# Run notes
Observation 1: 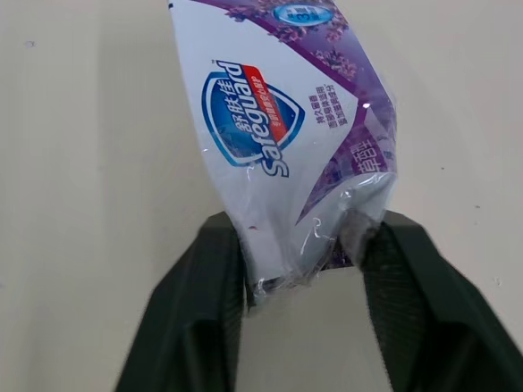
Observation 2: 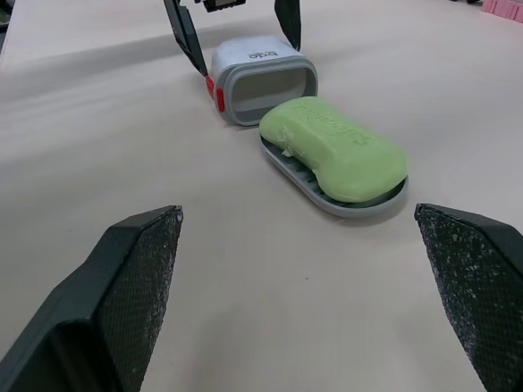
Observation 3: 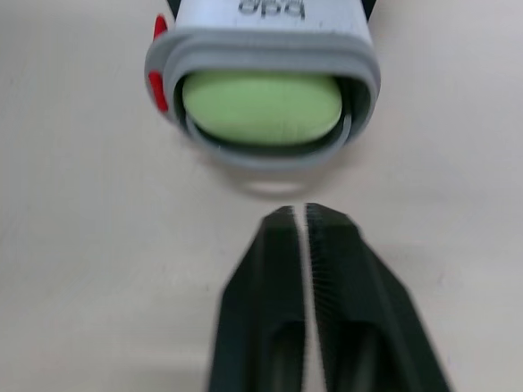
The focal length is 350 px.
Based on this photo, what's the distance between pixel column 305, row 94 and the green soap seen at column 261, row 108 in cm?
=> About 1.3 cm.
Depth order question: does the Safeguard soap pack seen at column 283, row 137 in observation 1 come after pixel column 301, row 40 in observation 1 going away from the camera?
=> no
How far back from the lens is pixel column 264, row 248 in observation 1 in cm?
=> Somewhere near 7.8 cm.
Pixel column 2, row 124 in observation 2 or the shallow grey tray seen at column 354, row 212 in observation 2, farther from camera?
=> Pixel column 2, row 124 in observation 2 sits farther back.
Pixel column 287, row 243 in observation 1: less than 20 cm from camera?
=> yes
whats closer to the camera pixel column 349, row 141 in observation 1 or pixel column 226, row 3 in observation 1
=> Pixel column 349, row 141 in observation 1 is nearer.
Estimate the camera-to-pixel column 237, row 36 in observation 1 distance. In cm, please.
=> That's 11.1 cm.
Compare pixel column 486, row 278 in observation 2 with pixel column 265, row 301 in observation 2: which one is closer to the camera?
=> It looks like pixel column 486, row 278 in observation 2 is nearer.
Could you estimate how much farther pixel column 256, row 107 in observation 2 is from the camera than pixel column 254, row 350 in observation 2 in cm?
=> I'd say 12.5 cm.
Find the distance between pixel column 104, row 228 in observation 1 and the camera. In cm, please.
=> The camera is 12.1 cm from pixel column 104, row 228 in observation 1.
